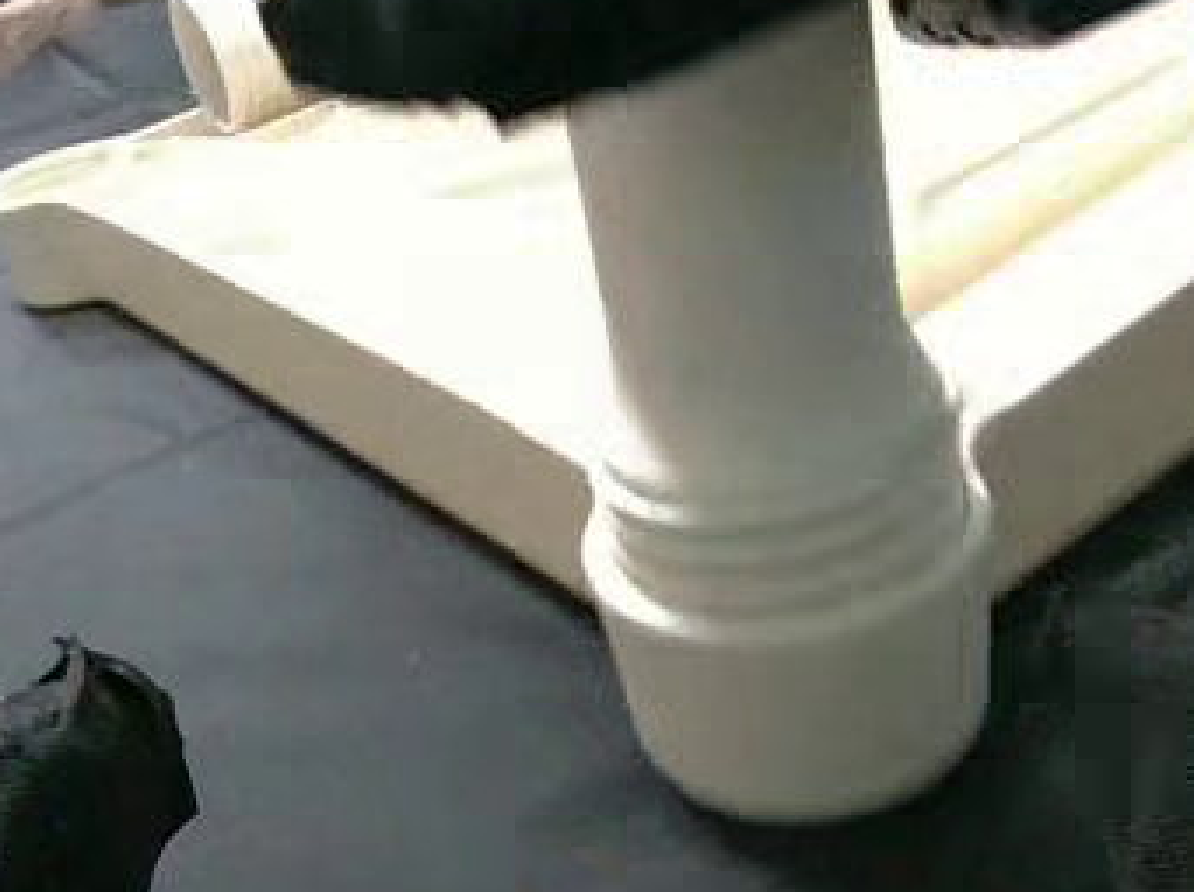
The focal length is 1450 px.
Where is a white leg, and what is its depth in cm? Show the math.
Position in the image: (789, 515)
Edges: (602, 464), (939, 384)
Apparent size = √((939 - 602)² + (464 - 384)²) = 346 px
Actual size ≈ 4.0 cm
Depth = focal length · actual size / apparent size = 1450 · 4.0 / 346 = 16.8 cm
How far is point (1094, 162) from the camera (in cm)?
28.0
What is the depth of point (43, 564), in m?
0.300
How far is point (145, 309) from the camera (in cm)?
39.1
